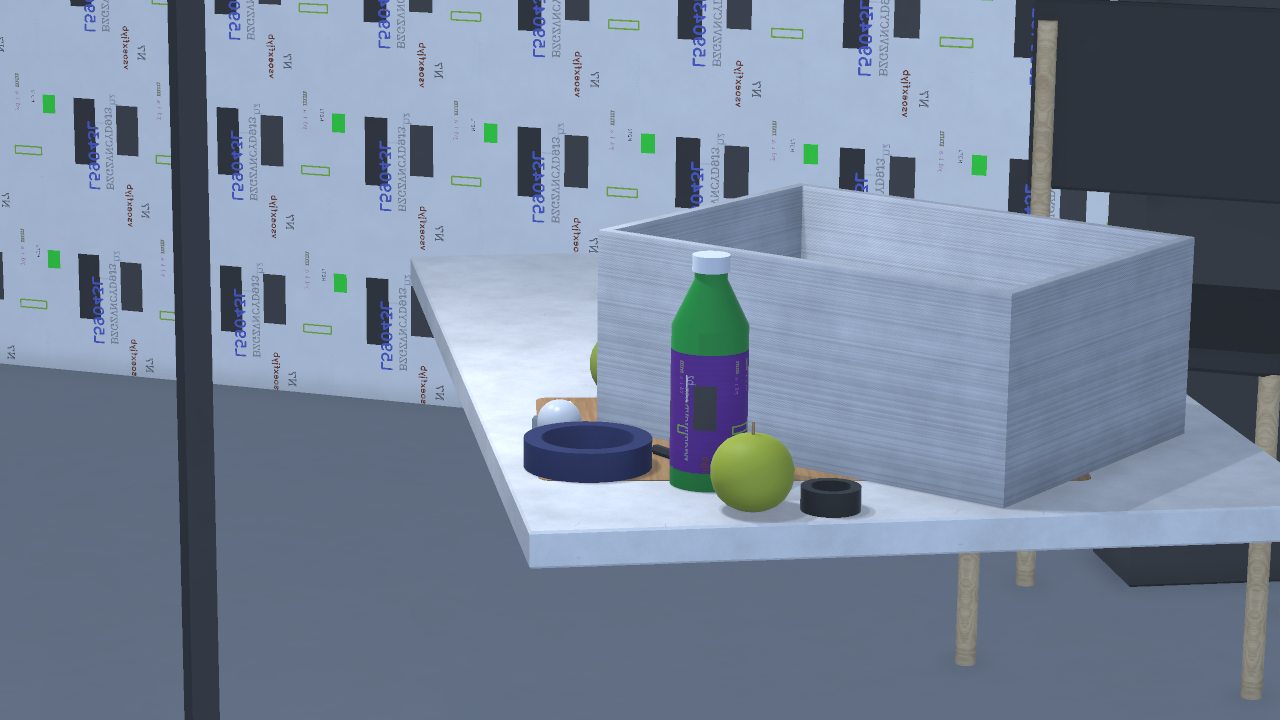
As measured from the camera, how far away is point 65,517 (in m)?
4.78

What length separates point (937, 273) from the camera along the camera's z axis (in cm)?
274.4

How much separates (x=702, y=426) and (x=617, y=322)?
208 millimetres

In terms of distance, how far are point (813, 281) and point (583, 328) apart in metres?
0.57

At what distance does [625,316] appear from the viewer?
2593 mm

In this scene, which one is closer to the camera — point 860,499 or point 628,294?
point 860,499

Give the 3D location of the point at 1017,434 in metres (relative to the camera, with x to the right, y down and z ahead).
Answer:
(0.293, 0.058, 2.400)

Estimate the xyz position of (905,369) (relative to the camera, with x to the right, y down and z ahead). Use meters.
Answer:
(0.209, 0.007, 2.432)

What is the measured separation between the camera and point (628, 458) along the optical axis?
8.088 feet

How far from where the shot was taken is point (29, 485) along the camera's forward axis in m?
4.95

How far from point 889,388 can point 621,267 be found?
0.902ft

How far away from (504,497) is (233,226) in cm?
314.6

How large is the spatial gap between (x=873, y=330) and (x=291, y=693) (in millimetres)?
1738

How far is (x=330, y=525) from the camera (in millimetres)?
4750

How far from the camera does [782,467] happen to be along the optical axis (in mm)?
2360

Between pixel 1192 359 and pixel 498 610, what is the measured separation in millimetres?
1051

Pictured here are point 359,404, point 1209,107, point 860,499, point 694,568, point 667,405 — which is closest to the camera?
point 860,499

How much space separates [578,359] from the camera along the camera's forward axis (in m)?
2.88

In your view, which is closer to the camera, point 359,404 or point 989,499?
point 989,499

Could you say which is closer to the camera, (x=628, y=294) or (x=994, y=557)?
(x=628, y=294)

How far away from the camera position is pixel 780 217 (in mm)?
2794

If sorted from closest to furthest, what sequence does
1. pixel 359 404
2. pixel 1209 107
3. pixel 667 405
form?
pixel 667 405 → pixel 1209 107 → pixel 359 404

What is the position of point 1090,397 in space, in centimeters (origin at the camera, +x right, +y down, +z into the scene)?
(36.2, 3.0, 248.7)
